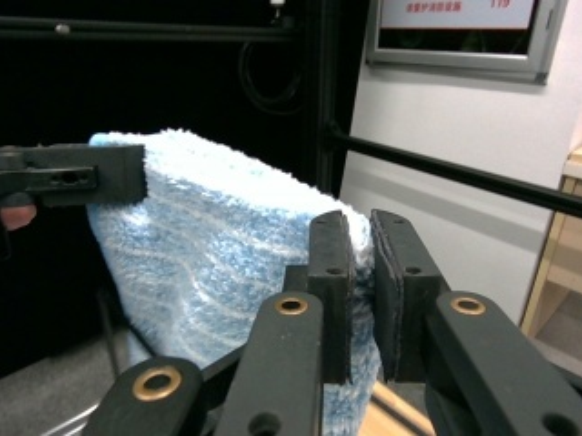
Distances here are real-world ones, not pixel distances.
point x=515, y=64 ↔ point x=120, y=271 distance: 1.215 metres
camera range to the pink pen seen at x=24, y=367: no pink pen in view
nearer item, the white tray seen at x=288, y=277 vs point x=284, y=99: not visible
